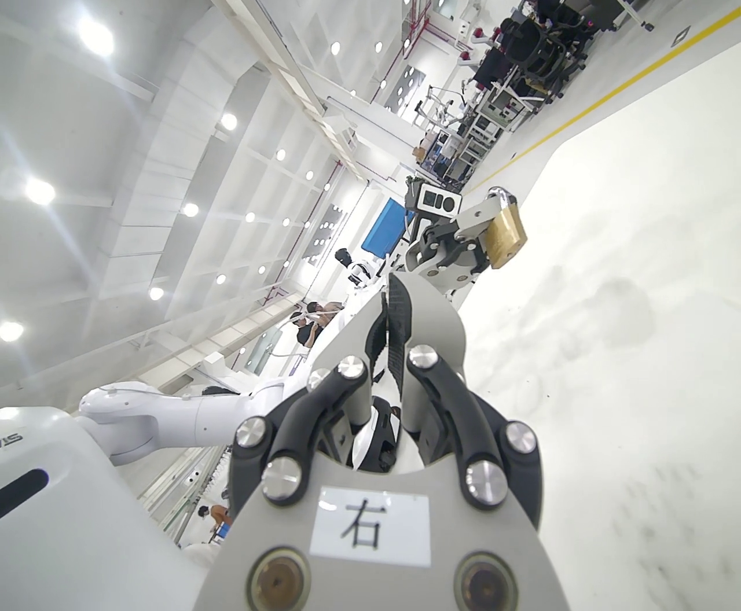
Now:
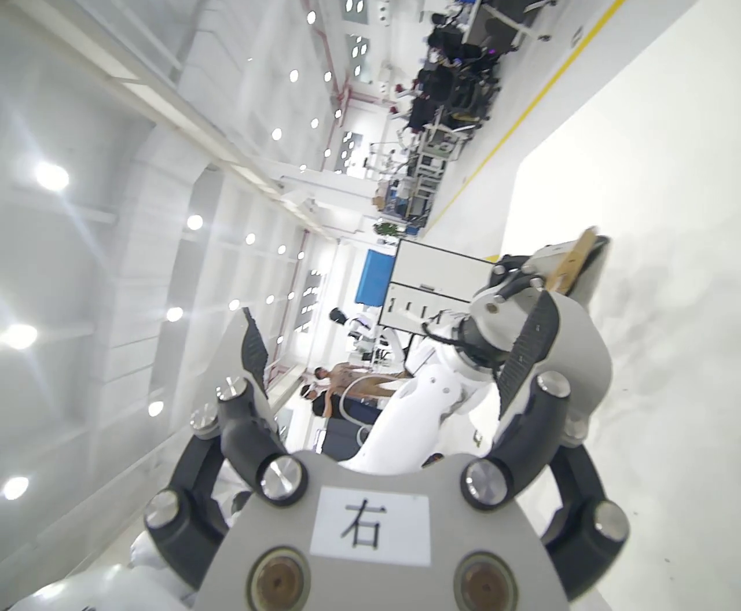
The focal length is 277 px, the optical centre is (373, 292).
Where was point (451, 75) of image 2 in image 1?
[538, 35]
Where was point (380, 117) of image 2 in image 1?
[450, 60]
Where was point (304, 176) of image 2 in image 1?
[352, 103]
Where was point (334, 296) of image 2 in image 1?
[349, 237]
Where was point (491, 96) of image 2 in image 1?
[572, 73]
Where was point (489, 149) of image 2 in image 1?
[552, 130]
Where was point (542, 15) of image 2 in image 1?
[653, 2]
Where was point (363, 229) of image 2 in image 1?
[396, 178]
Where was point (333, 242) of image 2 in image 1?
[362, 183]
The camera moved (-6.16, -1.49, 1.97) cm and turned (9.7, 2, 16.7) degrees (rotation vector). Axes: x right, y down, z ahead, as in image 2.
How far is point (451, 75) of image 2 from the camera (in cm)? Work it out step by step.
Match in image 1: (538, 35)
Lens distortion: too large to triangulate
Estimated depth ≈ 383.9 cm
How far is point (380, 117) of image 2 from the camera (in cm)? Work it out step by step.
Match in image 1: (450, 60)
Lens distortion: too large to triangulate
Estimated depth ≈ 617.3 cm
